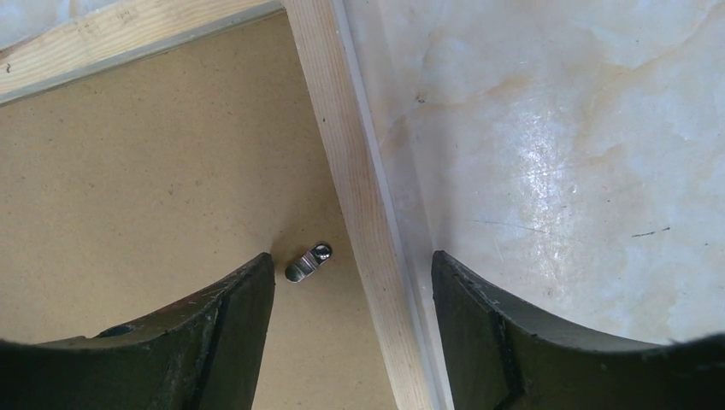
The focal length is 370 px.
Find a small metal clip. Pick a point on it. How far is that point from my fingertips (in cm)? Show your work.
Where the fingertips would meet: at (352, 258), depth ≈ 14.9 cm
Small metal clip: at (315, 256), depth ≈ 15.2 cm
Ahead = object depth − fingertip depth = 15.2 − 14.9 = 0.3 cm
Right of the fingertips ≈ -1.5 cm
Down from the fingertips ≈ 0.0 cm
Total distance = √(ahead² + right² + down²) = √(0.3² + (-1.5)² + 0.0²) = 1.5 cm
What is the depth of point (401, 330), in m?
0.15
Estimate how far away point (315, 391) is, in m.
0.17
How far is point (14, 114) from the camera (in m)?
0.16
